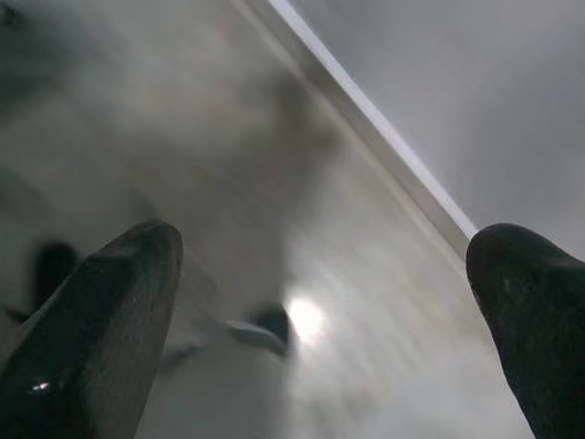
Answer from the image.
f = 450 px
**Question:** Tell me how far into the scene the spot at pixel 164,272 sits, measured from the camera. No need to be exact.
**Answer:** approximately 9cm

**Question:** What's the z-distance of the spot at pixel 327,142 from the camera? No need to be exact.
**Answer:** approximately 62cm

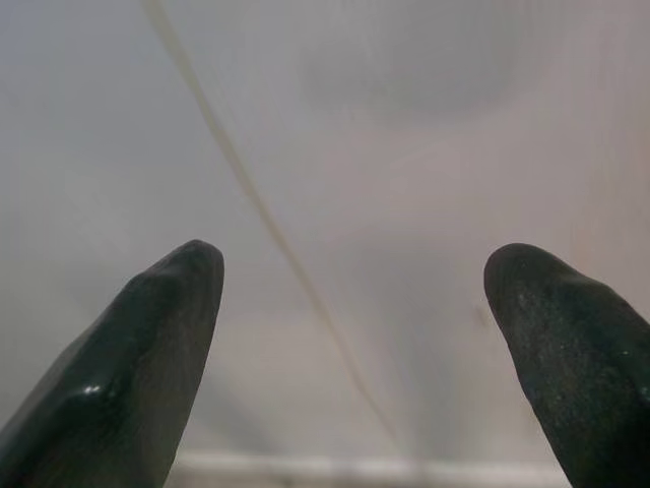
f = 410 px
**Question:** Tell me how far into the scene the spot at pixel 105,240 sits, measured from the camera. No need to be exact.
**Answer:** approximately 30cm

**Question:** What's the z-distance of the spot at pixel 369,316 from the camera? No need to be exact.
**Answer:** approximately 33cm

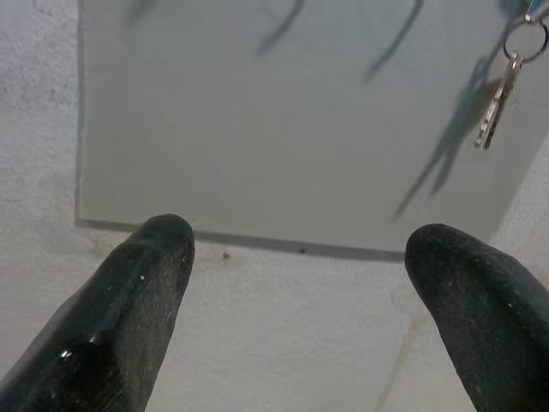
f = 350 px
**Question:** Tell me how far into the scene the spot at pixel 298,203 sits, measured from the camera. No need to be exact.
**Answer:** approximately 22cm

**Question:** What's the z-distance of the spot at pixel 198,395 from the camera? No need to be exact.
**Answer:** approximately 29cm

